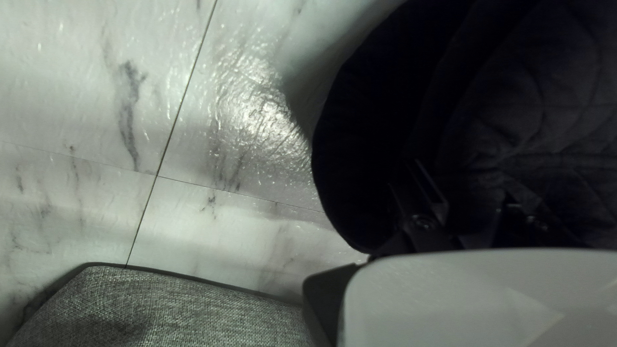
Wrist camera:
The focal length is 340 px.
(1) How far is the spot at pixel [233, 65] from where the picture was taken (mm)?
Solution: 190
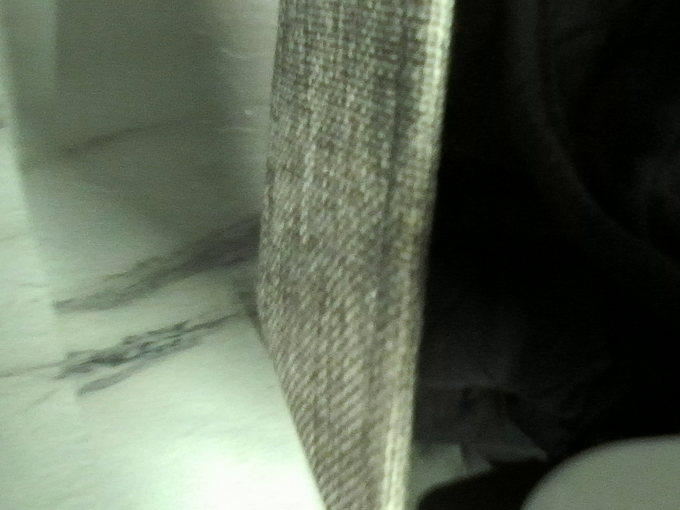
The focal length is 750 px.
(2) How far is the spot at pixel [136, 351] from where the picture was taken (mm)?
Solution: 234
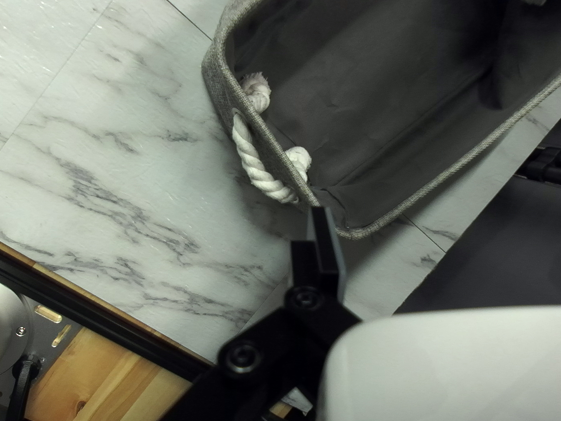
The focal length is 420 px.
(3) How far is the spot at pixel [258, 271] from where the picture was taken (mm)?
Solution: 477
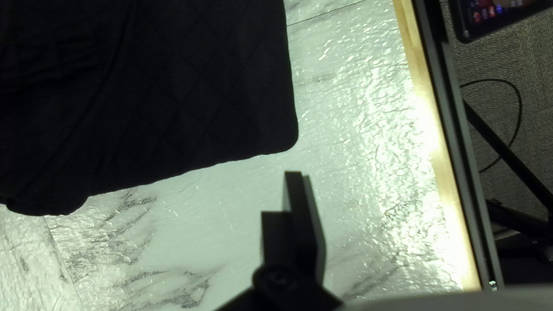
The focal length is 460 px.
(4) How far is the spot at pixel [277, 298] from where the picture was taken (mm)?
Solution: 94
